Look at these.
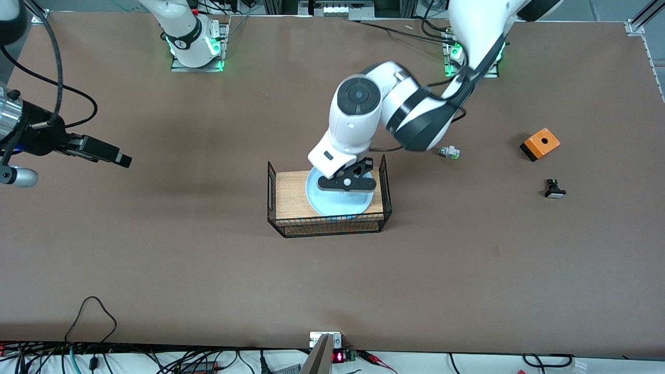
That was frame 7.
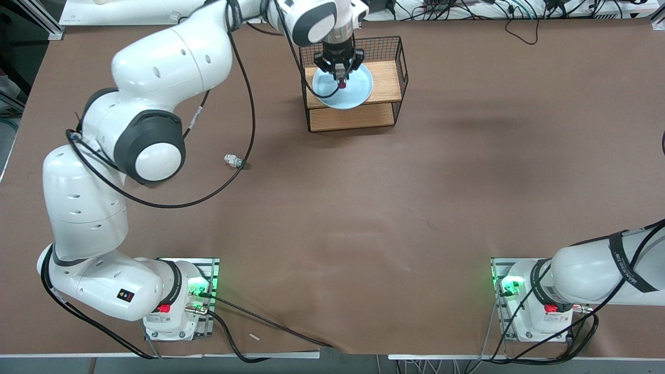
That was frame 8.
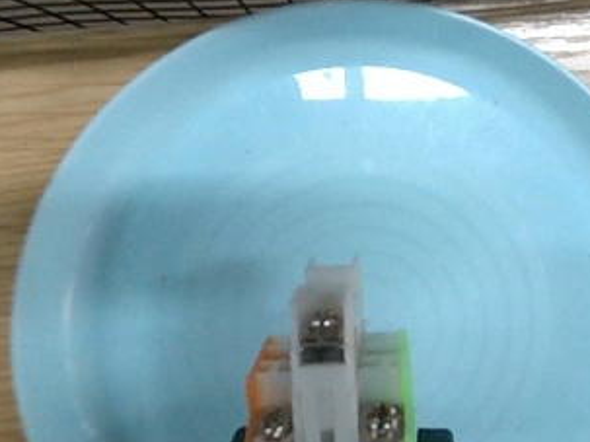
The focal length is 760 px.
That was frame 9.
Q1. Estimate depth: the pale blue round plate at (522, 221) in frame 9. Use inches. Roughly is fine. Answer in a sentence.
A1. The pale blue round plate at (522, 221) in frame 9 lies at roughly 8 inches from the camera.

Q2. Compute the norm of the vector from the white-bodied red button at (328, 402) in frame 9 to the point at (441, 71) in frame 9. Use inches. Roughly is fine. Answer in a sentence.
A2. Taking depth into account, the white-bodied red button at (328, 402) in frame 9 and the point at (441, 71) in frame 9 are 4 inches apart.

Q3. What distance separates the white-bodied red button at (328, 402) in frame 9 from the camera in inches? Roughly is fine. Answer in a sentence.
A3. Relative to the camera, the white-bodied red button at (328, 402) in frame 9 sits at a depth of 5 inches.

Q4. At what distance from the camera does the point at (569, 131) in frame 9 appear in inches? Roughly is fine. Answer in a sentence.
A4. The z-distance from the camera to the point at (569, 131) in frame 9 is 8 inches.

